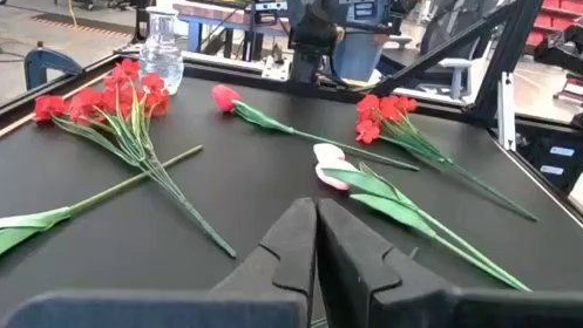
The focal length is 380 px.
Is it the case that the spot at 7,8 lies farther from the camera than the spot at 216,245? Yes.
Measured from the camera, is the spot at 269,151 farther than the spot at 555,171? No.
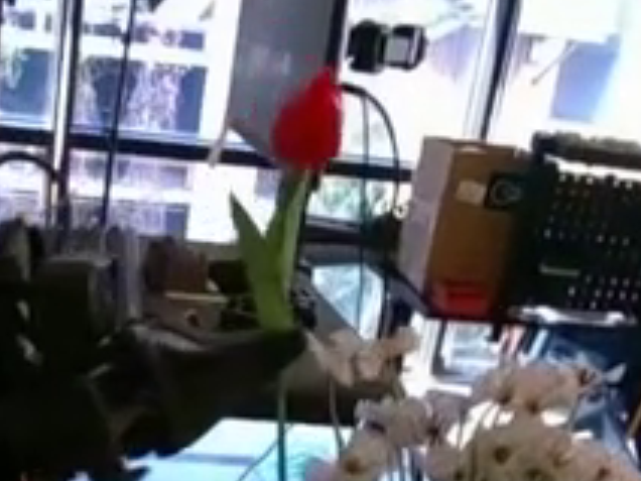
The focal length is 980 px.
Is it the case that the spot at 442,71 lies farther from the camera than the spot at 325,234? Yes.
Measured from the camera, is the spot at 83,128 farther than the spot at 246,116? Yes.
